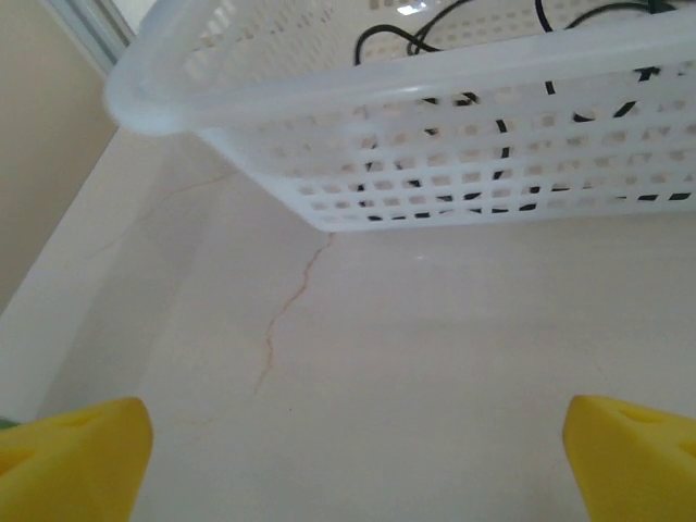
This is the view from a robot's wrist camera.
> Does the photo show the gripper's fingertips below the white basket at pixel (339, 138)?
Yes
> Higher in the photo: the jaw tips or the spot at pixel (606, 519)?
The jaw tips
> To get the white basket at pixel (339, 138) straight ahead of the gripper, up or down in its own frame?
Up
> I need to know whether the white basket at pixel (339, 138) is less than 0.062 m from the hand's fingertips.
No
